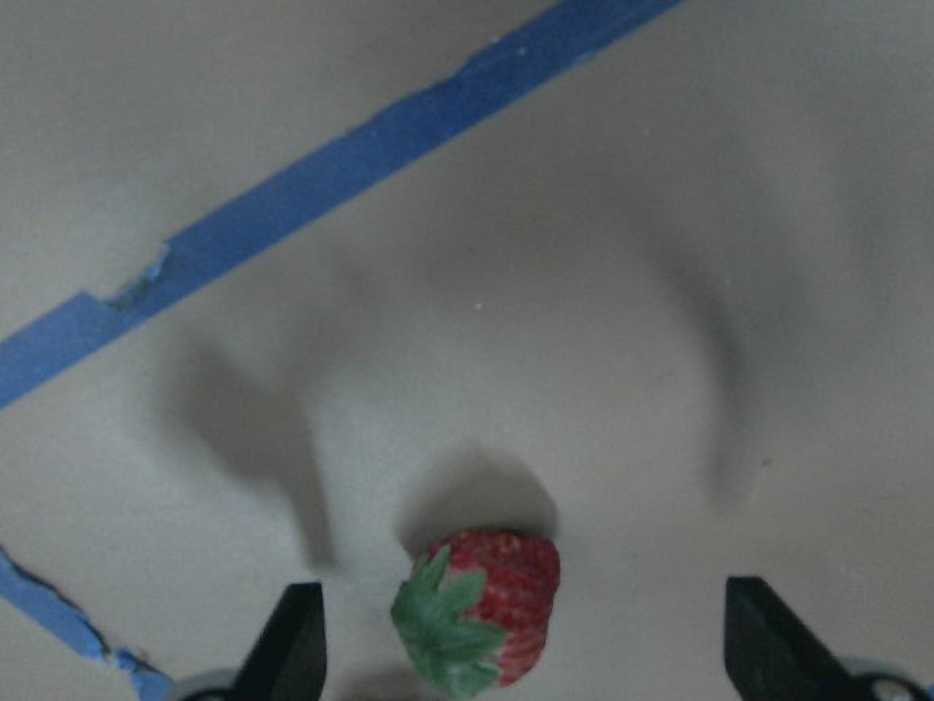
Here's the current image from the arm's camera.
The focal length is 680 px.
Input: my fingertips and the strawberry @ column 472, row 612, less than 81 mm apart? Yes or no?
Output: yes
